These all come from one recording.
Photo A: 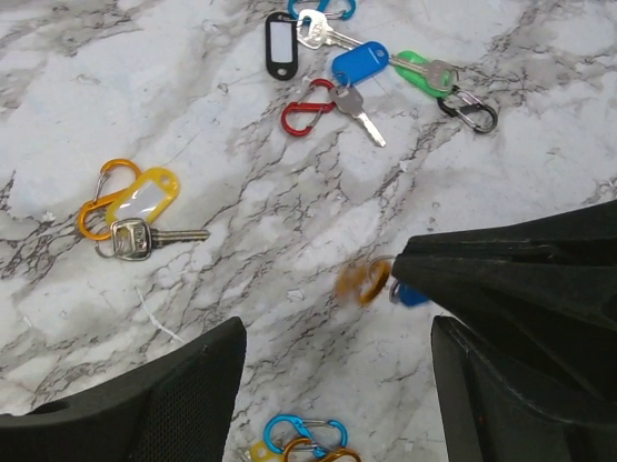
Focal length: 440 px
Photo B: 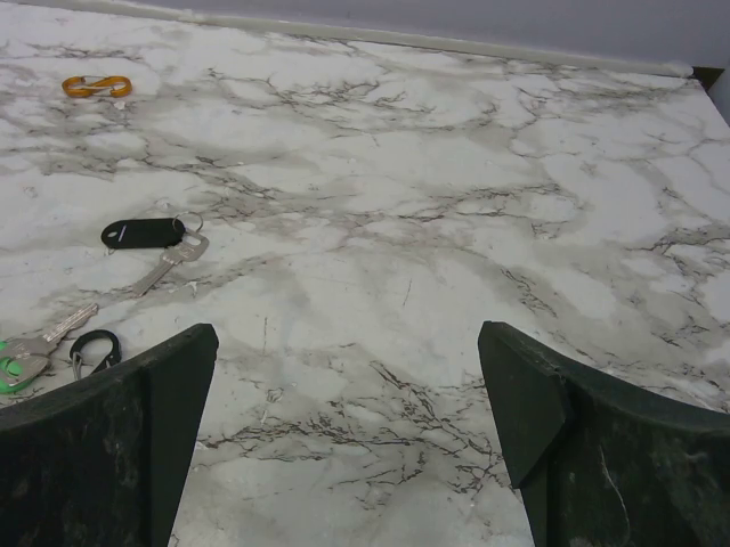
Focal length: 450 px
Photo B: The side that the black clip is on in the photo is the left.
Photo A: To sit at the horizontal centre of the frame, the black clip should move left.
